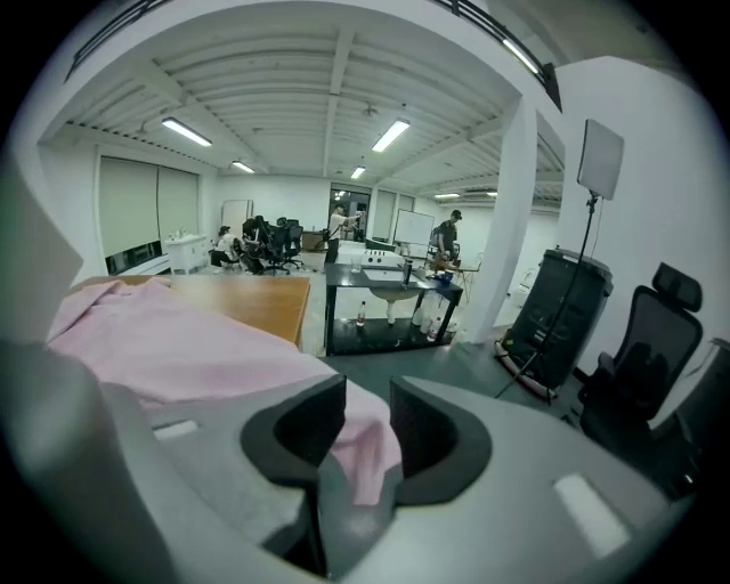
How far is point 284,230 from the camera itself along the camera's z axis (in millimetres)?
3112

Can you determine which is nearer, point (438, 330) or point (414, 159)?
point (438, 330)

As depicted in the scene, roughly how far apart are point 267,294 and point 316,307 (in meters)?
2.175

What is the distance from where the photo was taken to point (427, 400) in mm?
71

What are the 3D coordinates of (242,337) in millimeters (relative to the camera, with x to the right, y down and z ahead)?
(-162, 59, 193)

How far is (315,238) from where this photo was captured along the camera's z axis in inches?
214.20

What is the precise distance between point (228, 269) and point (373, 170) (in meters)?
4.857

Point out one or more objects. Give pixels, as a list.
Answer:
- cuff (367, 445)

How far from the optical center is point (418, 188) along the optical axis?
5.103 meters

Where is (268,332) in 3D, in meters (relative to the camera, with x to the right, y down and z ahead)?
(-0.134, 0.055, 0.215)

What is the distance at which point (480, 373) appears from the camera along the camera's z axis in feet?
3.761

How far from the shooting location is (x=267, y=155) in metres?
3.408

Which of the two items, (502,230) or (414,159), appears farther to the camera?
(414,159)

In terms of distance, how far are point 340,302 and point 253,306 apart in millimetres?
2445

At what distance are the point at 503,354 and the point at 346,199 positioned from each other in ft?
18.276

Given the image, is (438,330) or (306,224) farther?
(306,224)

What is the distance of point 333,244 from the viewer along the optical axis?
3475 mm

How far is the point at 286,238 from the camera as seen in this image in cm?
331.9
